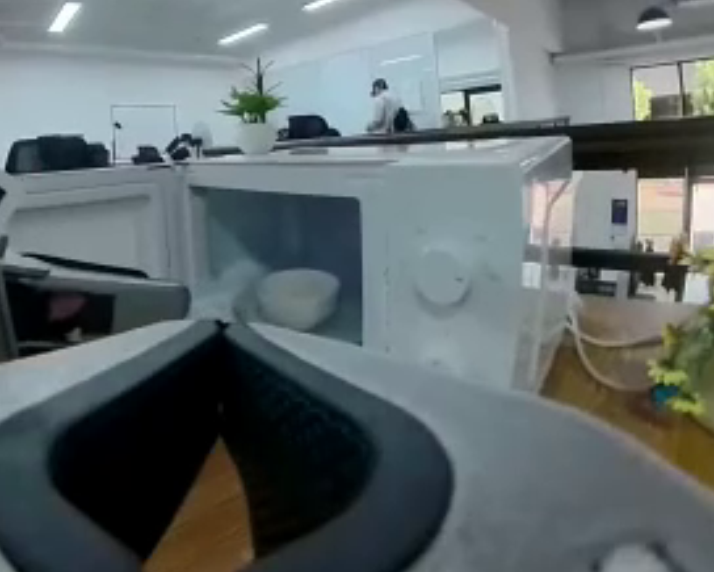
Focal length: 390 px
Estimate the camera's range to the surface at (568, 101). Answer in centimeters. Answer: 542.5
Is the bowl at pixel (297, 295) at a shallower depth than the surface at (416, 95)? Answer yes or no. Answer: yes
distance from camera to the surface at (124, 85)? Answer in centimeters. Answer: 421.5
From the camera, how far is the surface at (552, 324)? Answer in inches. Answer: 17.4
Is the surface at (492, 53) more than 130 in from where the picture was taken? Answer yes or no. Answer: yes
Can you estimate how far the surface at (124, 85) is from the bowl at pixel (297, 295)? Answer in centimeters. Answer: 541.6
